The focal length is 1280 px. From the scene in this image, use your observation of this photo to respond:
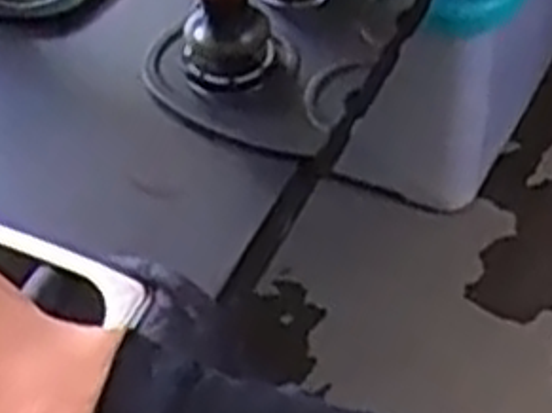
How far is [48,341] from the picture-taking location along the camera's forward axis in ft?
1.14

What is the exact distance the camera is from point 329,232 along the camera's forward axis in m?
1.87

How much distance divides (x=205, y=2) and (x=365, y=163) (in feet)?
3.54

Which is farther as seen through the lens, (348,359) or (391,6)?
(348,359)

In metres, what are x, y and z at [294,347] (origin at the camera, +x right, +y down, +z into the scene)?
(0.027, 0.202, 1.853)

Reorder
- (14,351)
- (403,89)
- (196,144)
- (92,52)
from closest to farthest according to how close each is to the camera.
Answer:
(14,351), (196,144), (92,52), (403,89)

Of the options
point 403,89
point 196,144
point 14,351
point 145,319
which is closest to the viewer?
point 14,351

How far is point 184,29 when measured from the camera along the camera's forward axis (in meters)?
0.83

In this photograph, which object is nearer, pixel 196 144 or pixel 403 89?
pixel 196 144

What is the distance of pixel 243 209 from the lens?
2.573 feet

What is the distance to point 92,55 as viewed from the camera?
892mm

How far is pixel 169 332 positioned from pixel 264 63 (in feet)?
0.67

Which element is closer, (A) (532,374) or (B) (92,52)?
(B) (92,52)

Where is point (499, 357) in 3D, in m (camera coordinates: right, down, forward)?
(0.315, 0.212, 1.814)

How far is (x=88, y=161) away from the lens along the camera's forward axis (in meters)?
0.82

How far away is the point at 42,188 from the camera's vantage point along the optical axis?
0.81 meters

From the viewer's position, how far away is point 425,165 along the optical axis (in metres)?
1.84

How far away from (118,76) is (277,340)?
103.6 centimetres

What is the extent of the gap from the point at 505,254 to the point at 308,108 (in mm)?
1123

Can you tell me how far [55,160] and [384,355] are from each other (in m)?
1.10

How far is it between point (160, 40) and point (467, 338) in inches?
42.81

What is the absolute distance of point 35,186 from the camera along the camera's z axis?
80.8cm

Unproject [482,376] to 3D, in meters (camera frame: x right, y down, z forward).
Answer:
(0.291, 0.238, 1.816)
